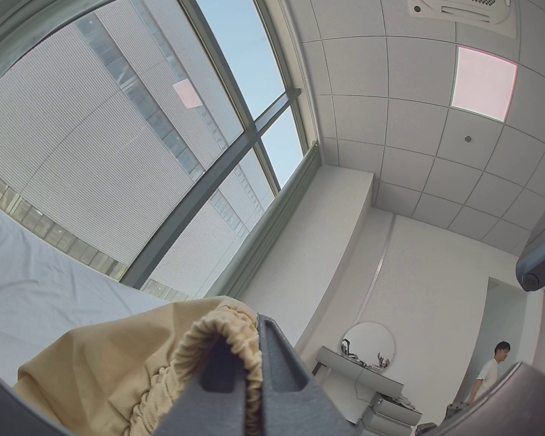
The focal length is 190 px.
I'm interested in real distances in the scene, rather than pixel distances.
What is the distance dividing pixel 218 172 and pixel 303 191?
4.554 ft

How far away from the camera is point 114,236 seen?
100.9 centimetres

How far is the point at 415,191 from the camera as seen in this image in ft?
7.42

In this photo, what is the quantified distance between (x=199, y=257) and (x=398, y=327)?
2468 millimetres

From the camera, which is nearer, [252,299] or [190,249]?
[190,249]

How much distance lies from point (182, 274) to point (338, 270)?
1.61 meters

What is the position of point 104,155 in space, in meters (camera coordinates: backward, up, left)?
(-0.831, 0.365, 0.954)

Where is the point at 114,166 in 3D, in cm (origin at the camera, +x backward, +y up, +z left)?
(-90.2, 31.2, 93.1)

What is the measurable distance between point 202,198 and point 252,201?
2.404ft

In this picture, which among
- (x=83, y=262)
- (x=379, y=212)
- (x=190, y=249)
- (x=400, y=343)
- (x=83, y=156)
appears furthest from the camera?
(x=379, y=212)

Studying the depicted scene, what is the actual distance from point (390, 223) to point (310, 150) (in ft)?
5.38

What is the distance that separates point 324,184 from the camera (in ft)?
8.66

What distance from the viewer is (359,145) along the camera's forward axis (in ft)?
7.41

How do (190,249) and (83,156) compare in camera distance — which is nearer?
(83,156)

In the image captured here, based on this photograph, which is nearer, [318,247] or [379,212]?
[318,247]

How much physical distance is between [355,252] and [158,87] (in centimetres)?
289.7

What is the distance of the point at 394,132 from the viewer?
1.82 m

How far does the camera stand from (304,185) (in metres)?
2.56

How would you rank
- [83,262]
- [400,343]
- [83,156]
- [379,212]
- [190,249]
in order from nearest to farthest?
[83,156], [83,262], [190,249], [400,343], [379,212]

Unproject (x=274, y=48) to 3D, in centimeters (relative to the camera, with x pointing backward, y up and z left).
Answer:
(-165.7, 179.7, -7.5)

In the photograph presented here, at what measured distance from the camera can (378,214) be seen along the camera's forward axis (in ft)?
9.55

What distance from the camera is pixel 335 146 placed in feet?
8.18

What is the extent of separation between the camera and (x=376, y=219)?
9.407ft
